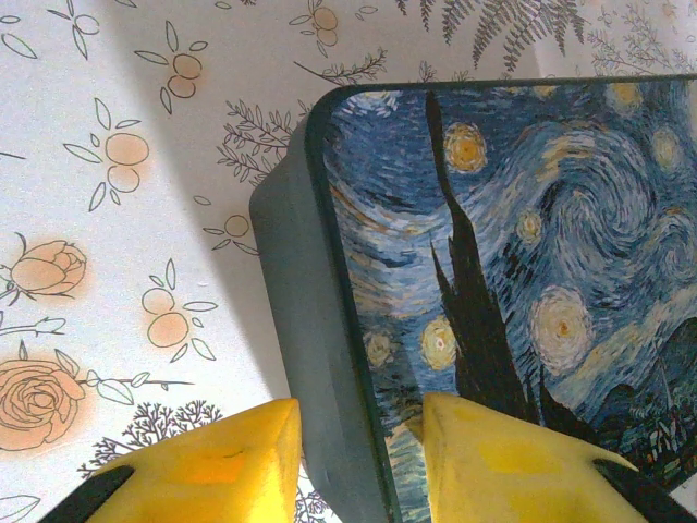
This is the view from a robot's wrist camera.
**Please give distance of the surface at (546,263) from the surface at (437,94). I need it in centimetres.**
Around 5.3 cm, point to point.

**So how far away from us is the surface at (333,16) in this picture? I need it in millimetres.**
I'd estimate 176 mm.

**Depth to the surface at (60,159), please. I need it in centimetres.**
Looks like 13.1 cm.

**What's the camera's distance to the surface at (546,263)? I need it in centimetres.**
Close to 11.4 cm.

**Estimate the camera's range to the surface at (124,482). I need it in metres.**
About 0.061 m.

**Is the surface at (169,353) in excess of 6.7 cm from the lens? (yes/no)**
Yes.

